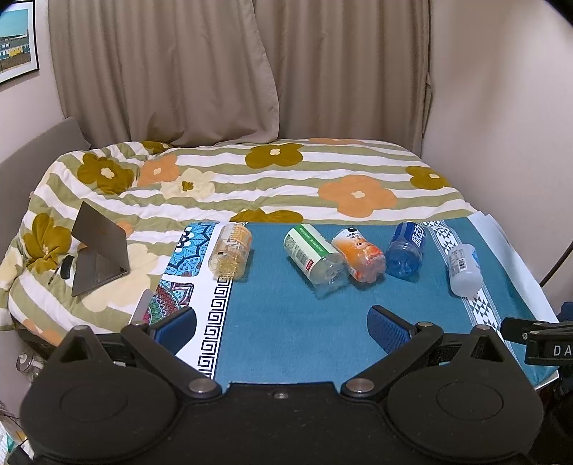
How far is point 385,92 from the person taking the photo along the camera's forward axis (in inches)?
50.24

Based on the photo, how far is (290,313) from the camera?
14.98 inches

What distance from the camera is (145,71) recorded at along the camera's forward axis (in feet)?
3.61

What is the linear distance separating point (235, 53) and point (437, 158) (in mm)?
1208

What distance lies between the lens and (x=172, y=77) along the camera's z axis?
1.17 m

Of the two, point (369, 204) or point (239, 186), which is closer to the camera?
point (369, 204)

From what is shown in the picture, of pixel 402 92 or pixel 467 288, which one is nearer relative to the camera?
pixel 467 288

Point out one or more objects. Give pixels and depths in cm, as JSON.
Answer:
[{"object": "grey half-open laptop", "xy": [98, 250], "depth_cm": 62.3}]

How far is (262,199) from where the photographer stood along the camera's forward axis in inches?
37.27

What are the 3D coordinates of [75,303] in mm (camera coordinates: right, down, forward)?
(-622, 168, 619)

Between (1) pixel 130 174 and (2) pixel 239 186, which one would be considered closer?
(2) pixel 239 186

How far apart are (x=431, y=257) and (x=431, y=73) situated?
1.30 meters

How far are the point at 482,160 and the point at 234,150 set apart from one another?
1.17 m

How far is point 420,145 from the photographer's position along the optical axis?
137.1cm

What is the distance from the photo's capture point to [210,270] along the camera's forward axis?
417 mm

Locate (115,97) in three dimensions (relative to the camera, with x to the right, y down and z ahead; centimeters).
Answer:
(-97.1, -87.9, 115.5)

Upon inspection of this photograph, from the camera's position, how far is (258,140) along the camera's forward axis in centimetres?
132.6

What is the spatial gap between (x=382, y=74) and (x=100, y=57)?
1.62 m
